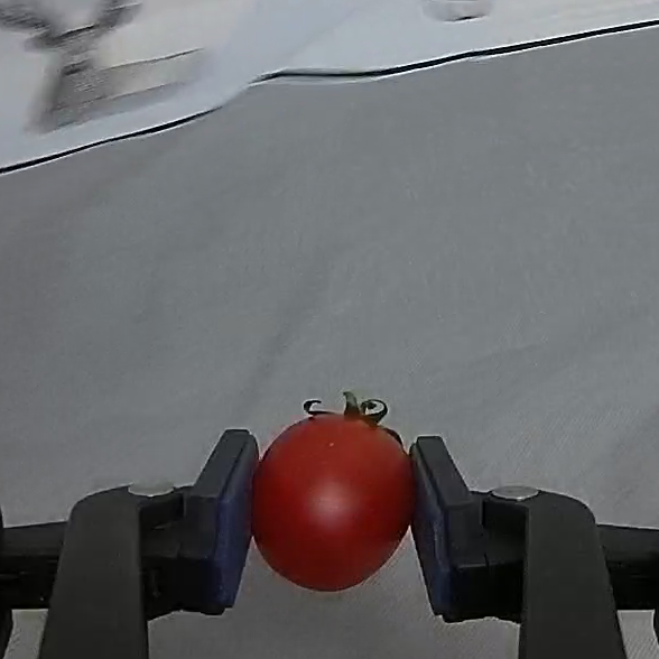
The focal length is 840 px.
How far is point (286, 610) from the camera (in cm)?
24.2
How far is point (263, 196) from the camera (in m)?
0.390
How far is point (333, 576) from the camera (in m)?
0.125
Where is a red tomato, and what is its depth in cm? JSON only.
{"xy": [334, 482], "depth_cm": 12.7}
